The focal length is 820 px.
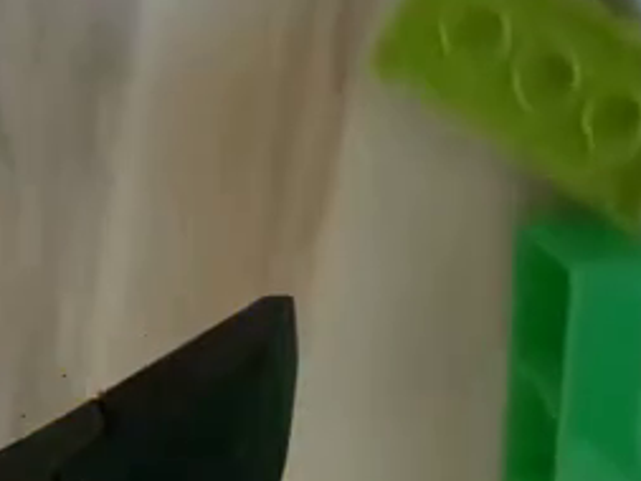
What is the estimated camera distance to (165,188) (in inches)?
6.78

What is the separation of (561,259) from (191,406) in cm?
9.1

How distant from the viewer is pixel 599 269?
0.14 m

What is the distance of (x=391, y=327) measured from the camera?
0.591ft

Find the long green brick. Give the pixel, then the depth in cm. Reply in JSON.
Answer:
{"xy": [596, 413], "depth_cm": 15.0}

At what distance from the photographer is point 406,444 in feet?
0.62

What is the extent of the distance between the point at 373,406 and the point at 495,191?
56 mm

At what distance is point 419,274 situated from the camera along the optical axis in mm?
176

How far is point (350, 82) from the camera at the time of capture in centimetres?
16.3

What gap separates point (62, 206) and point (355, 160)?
60 millimetres

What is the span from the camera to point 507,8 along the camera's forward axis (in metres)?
0.14

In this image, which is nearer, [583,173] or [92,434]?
[92,434]

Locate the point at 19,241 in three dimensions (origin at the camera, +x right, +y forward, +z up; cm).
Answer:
(-6.1, 17.8, 0.0)

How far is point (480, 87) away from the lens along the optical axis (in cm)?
14.9

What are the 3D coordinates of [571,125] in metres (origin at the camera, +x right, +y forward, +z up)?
(0.048, 0.151, 0.022)

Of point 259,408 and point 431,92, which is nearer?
point 259,408

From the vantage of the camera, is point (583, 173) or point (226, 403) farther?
point (583, 173)

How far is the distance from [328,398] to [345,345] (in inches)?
0.53
